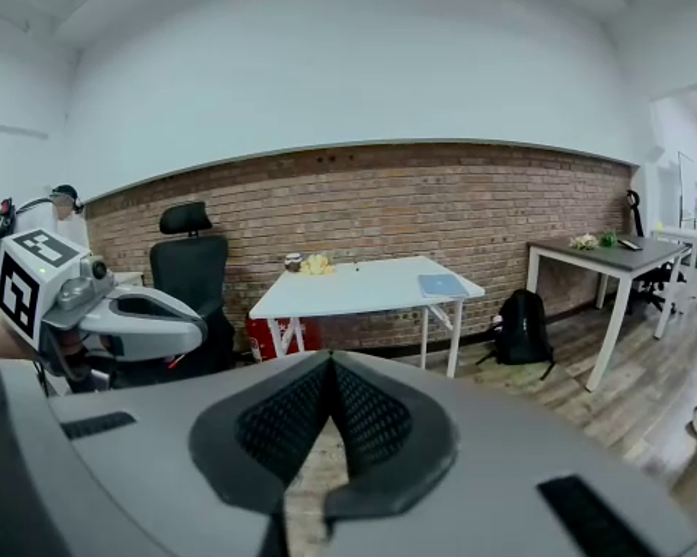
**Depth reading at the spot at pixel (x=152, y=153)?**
The spot at pixel (x=152, y=153) is at a depth of 1.000 meters.

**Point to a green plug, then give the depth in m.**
The camera can't see the green plug from here.

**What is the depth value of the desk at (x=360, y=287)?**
The distance from the camera to the desk at (x=360, y=287) comes out to 0.875 meters.

